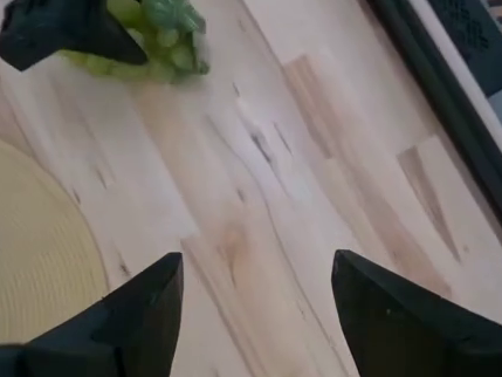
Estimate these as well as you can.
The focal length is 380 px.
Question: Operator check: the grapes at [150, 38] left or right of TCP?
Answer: left

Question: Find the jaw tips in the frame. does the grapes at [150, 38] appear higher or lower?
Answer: higher

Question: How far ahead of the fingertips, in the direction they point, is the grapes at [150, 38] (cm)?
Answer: ~25.3 centimeters

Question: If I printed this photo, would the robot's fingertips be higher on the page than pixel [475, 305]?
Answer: yes

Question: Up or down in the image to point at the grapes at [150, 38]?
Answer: up

